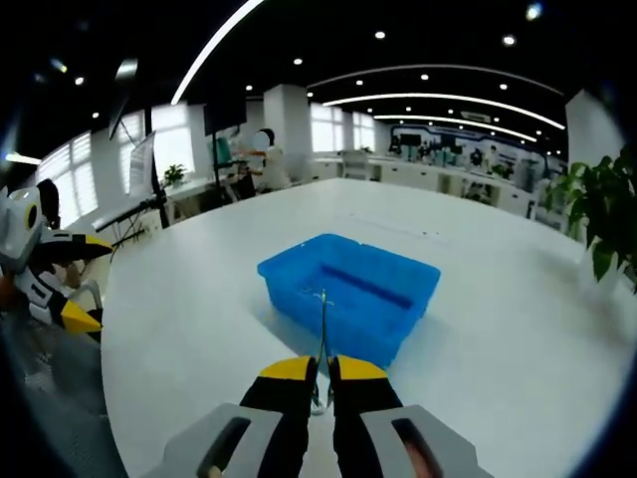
From the camera, how far is the point at (338, 78)? Use a full sentence.
The distance between the lens and the point at (338, 78) is 305cm.
distance from camera to the point at (396, 131)? Use a full sentence.
The point at (396, 131) lies at roughly 478cm from the camera.
What's the camera depth reading for the point at (270, 229)? Use a full sentence.
From the lens, the point at (270, 229) is about 47cm away.
Compared with the point at (268, 115), is the point at (318, 218) farther from the camera? True or false?
false
